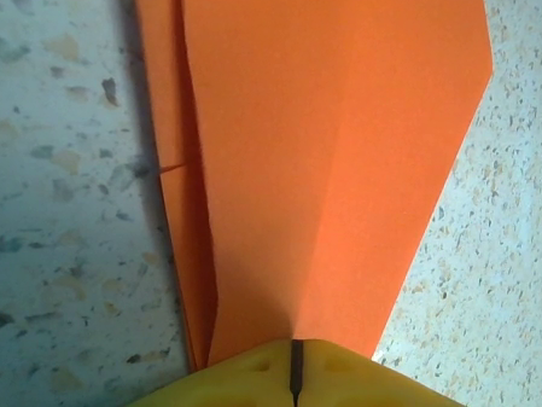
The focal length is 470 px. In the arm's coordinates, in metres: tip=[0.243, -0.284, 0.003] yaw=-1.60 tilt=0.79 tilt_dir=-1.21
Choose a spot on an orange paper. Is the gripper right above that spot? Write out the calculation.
Orange paper: pixel (318, 50)
Going straight down, the gripper lands at: (285, 360)
Error right in the picture ~ 0.009 m
Error up in the picture ~ 0.061 m
Picture right, in the arm's axes = (cos(yaw), sin(yaw)) = (cos(-1.60), sin(-1.60)) = (-0.029, -1.000)
Picture up, in the arm's axes = (-sin(yaw), cos(yaw)) = (1.000, -0.029)
Move = error right * picture right + error up * picture up = 0.009 * (-0.029, -1.000) + 0.061 * (1.000, -0.029) = (0.061, -0.011) m
New position = tip + move = (0.243, -0.284) + (0.061, -0.011) = (0.304, -0.295) m
Length of the move = sqrt(0.061**2 + (-0.011)**2) = 0.062 m
Lined up (within 0.02 m)? 0.062 >= 0.02, so no
